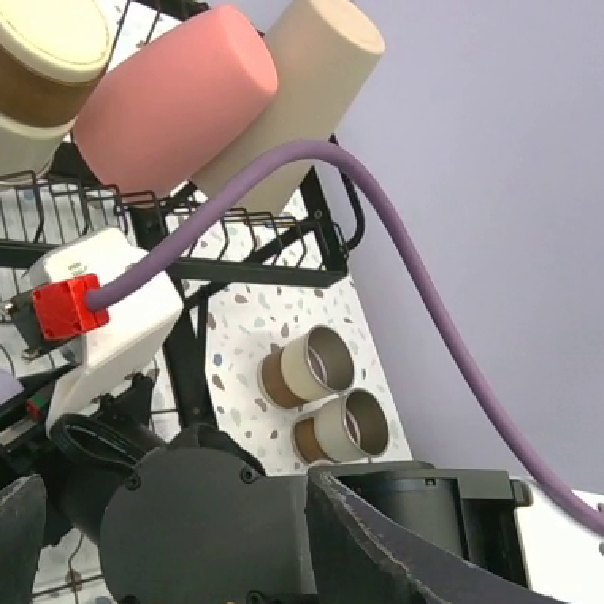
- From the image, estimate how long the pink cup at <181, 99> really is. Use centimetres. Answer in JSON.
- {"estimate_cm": 11.8}
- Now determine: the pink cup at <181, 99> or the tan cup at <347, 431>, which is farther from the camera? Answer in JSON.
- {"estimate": "tan cup"}
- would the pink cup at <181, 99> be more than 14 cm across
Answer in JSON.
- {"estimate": false}
